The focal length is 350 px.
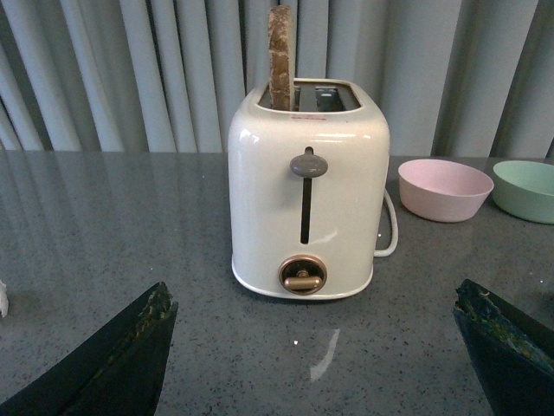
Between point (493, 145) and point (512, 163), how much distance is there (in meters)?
0.188

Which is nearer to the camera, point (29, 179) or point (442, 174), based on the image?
point (442, 174)

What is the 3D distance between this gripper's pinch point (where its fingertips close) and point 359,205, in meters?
0.165

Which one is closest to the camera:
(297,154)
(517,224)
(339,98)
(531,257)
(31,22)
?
(297,154)

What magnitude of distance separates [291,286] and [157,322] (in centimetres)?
19.3

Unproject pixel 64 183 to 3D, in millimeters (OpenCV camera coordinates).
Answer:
(-333, -47, 538)

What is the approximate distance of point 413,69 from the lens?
0.566m

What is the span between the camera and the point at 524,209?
43.6cm

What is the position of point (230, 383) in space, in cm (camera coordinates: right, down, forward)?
(-3.2, 11.9, 24.1)

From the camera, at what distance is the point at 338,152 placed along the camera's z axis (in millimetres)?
235

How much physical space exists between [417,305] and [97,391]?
29.7cm

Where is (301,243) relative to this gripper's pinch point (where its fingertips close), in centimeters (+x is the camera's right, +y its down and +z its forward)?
(1.0, 0.2, 16.5)

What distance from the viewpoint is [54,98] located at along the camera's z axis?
24.24 inches

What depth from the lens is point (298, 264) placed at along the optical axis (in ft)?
0.889

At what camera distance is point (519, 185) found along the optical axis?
50.3 cm

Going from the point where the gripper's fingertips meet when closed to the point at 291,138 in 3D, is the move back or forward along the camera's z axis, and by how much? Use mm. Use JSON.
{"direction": "forward", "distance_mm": 133}

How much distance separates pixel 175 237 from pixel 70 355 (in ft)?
1.129

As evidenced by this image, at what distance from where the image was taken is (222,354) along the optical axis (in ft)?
0.862

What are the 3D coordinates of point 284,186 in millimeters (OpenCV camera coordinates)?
(5, -19, 246)

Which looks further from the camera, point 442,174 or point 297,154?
point 442,174

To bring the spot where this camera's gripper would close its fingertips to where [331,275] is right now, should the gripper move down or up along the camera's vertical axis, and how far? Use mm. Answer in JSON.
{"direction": "down", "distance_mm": 29}

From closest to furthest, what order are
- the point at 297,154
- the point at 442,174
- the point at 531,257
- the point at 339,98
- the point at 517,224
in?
the point at 297,154
the point at 339,98
the point at 531,257
the point at 517,224
the point at 442,174

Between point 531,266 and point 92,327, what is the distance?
0.431 meters

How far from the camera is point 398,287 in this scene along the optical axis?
33.0 centimetres

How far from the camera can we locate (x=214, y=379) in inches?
9.59

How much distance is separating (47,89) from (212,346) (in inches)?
23.02

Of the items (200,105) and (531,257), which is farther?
(200,105)
